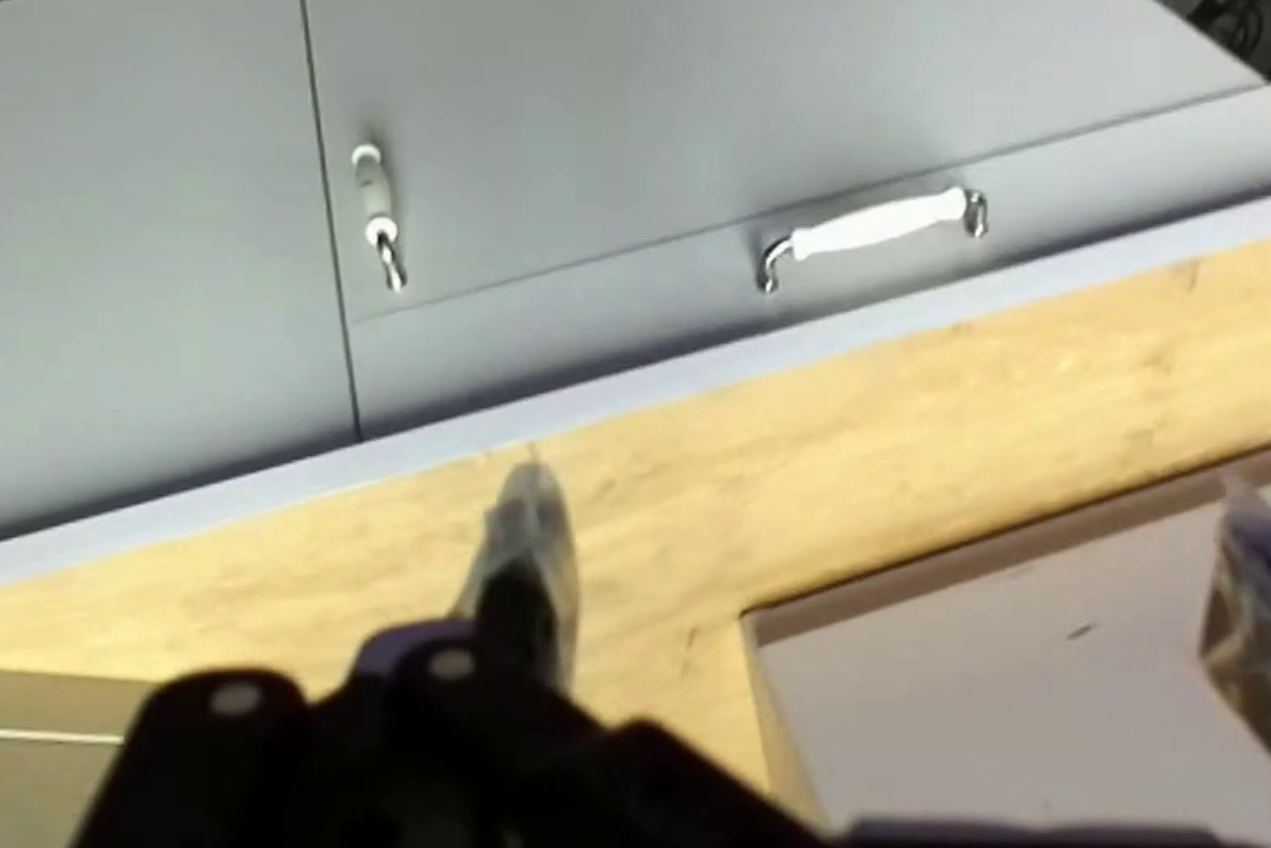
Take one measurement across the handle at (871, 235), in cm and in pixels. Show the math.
Actual span ~ 13.4 cm
Edge pixels: (762, 264), (985, 206)
Span in pixels = sqrt((985 - 762)**2 + (264 - 206)**2) = 230 px
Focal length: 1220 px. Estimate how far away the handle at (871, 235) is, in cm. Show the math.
Depth = focal length * actual span / span in pixels = 1220 * 13.4 / 230 = 71.1 cm
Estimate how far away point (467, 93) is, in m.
0.88
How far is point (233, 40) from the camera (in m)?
0.98
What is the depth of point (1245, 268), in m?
0.65
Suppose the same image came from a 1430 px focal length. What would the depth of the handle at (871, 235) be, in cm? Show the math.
Depth = focal length * actual span / span in pixels = 1430 * 13.4 / 230 = 83.3 cm
